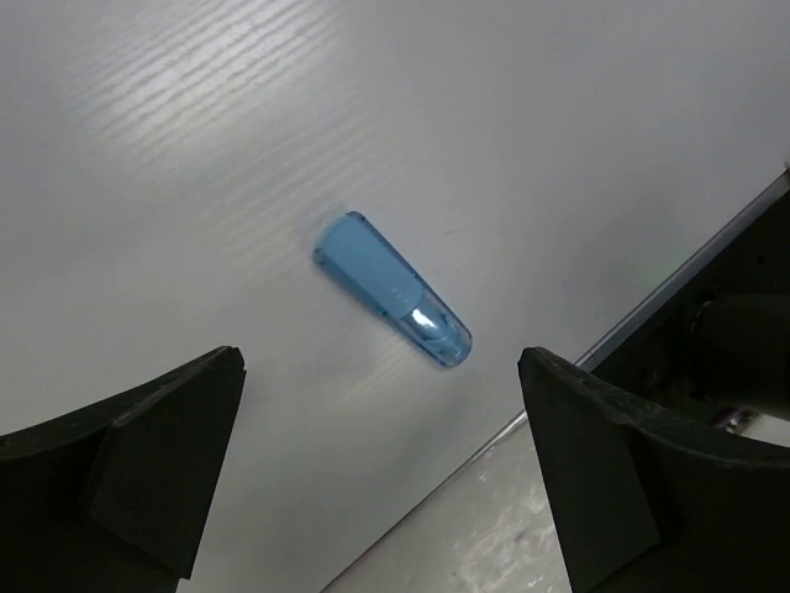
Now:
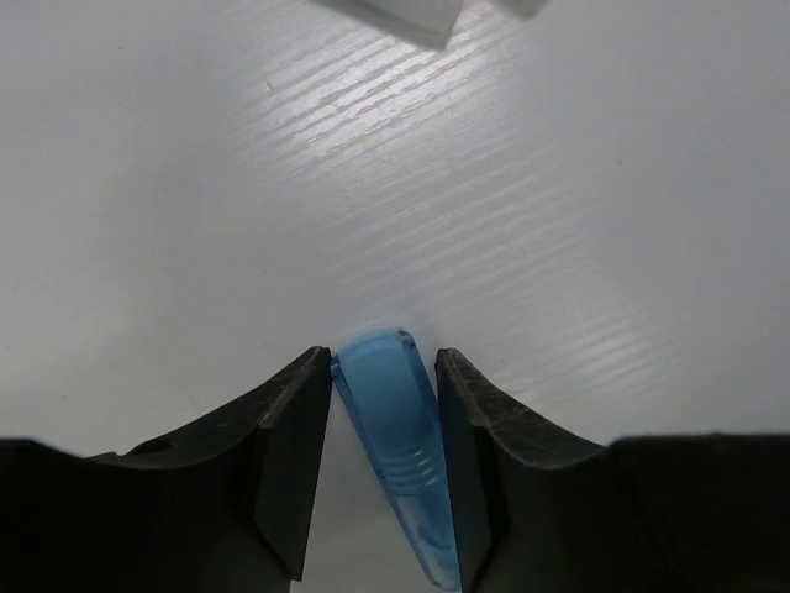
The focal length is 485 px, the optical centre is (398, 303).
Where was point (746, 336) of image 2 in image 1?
[592, 179]
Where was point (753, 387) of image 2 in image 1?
[601, 210]
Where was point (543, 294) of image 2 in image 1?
[473, 166]
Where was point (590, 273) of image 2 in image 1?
[499, 149]
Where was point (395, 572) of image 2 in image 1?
[413, 374]
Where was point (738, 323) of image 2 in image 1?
[586, 171]
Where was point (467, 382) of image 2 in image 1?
on the gripper
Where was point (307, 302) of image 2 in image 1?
[322, 191]
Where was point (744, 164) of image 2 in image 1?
[573, 70]
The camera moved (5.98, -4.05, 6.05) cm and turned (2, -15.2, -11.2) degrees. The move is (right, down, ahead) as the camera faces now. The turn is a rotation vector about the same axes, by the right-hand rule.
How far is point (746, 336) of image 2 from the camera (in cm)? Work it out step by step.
Match in image 1: (592, 179)
Lens distortion: small
With the camera's turn undone = (592, 179) rotated by (-2, 15.2, 11.2) degrees = (784, 238)
Parallax in y = 238 − 336 = -98 px
Pixels from centre = 238 − 303 = -65 px
Depth = (focal length × move down − pixels from centre × move ahead) ÷ parallax = (485 × (-4.05) − (-65) × 6.05) ÷ (-98) = (-1964.25 − (-393.25)) ÷ (-98) = -1571 ÷ (-98) = 16.0 cm
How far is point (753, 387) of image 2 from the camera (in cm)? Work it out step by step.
Match in image 1: (601, 210)
Lens distortion: small
With the camera's turn undone = (601, 210) rotated by (-2, 15.2, 11.2) degrees = (790, 275)
Parallax in y = 275 − 387 = -112 px
Pixels from centre = 275 − 303 = -28 px
Depth = (focal length × move down − pixels from centre × move ahead) ÷ parallax = (485 × (-4.05) − (-28) × 6.05) ÷ (-112) = (-1964.25 − (-169.4)) ÷ (-112) = -1794.85 ÷ (-112) = 16.0 cm
